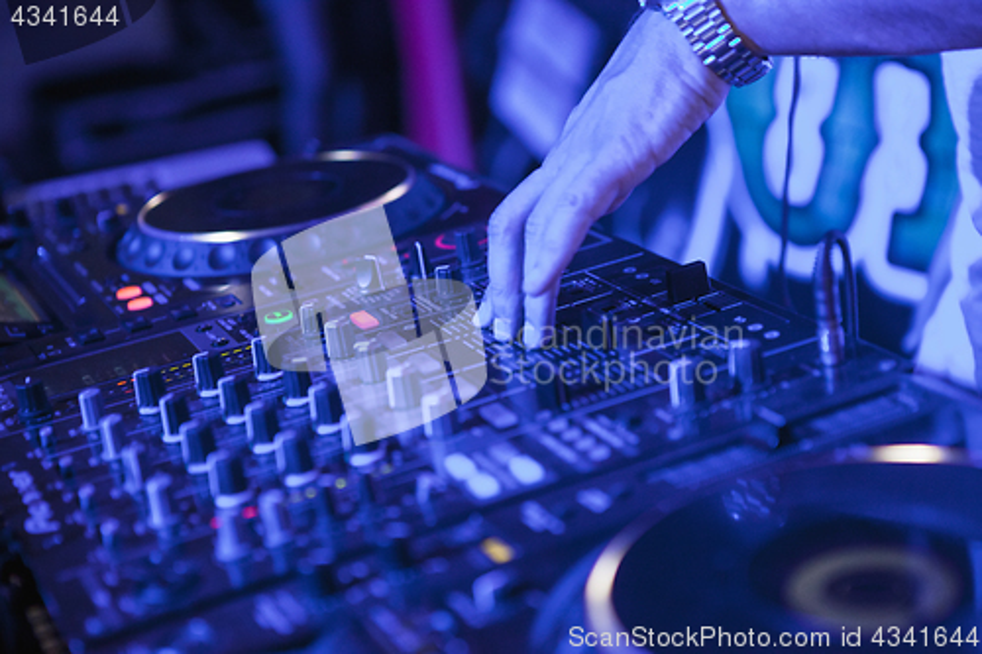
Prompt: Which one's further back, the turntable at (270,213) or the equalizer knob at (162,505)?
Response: the turntable

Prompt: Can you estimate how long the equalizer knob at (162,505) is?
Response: 0.9 in

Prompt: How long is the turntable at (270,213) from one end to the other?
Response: 7.4 in

